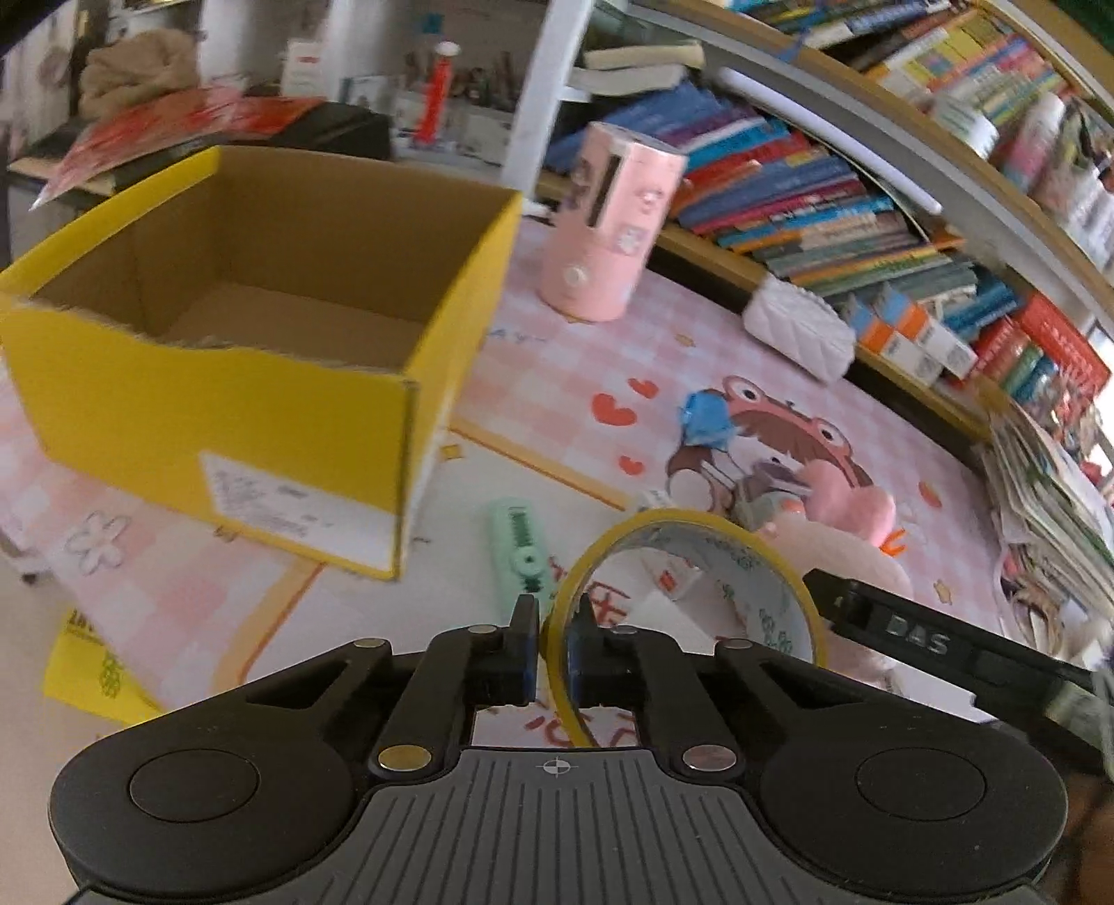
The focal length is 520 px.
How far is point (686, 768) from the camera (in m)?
0.06
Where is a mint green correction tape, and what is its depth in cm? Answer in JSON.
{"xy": [520, 554], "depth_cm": 23.5}
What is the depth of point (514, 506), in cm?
25.7
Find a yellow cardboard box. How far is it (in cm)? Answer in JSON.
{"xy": [168, 363], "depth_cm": 14.2}
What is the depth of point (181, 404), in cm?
15.7
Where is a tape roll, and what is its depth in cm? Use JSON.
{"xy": [725, 551], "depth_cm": 14.3}
